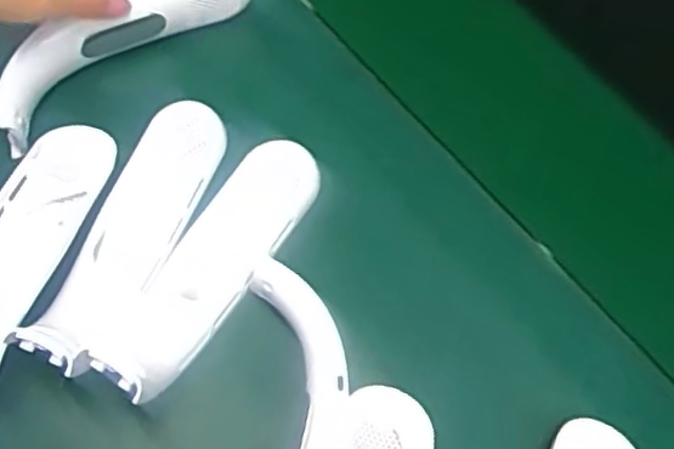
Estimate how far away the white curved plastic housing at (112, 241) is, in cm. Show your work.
Edge pixels: (212, 108), (48, 362)
True span: about 18.7 cm
Span in pixels = sqrt((212 - 48)^2 + (362 - 108)^2) = 302 px
Focal length: about 760 px
Distance = focal length * true span / span in pixels = 760 * 18.7 / 302 = 47.1 cm
